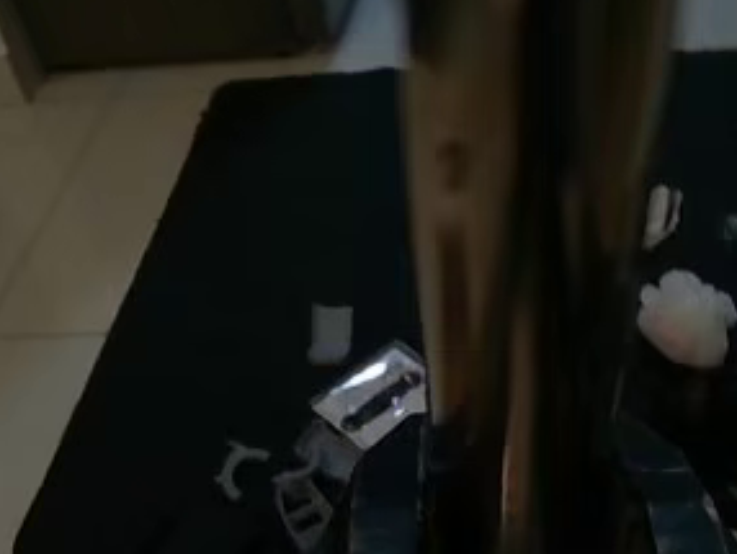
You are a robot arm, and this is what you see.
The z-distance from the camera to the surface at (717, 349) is 41.4 inches.
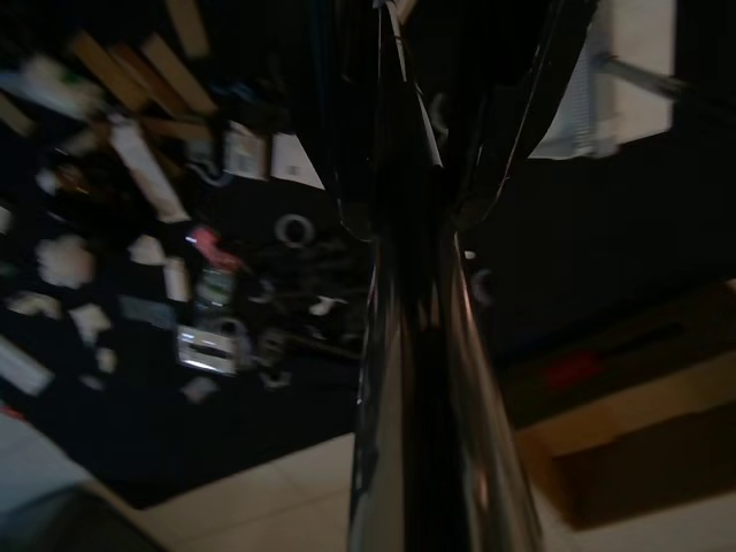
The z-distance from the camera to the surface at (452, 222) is 3.1 inches.
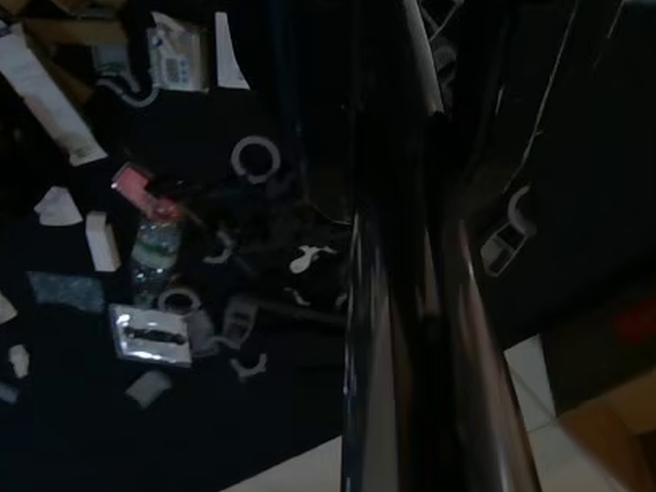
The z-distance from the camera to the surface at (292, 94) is 3.0 inches.
